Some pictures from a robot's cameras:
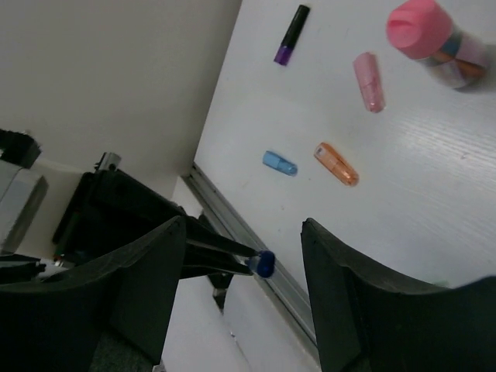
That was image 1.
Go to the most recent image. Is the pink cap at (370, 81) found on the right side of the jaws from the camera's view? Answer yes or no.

Yes

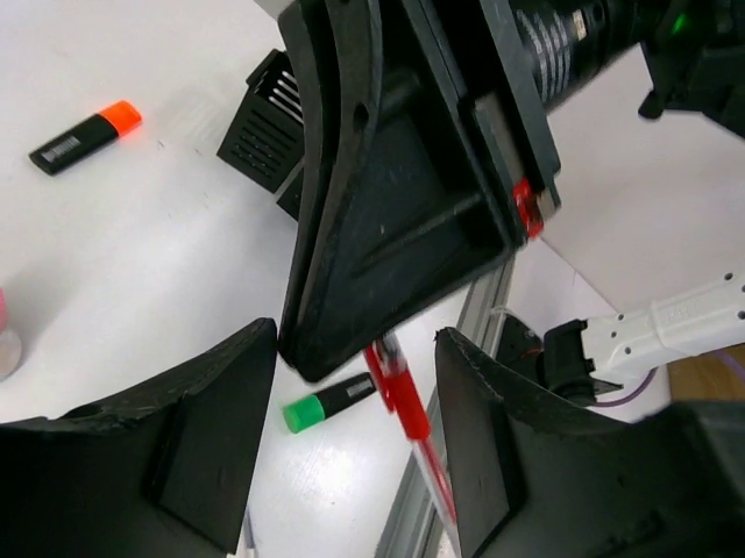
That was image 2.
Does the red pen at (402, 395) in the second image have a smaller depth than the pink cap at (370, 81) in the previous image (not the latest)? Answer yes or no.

Yes

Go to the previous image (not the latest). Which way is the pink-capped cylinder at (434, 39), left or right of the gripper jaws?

Right

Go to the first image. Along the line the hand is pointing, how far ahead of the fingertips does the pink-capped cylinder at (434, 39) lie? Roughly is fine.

Approximately 0.17 m

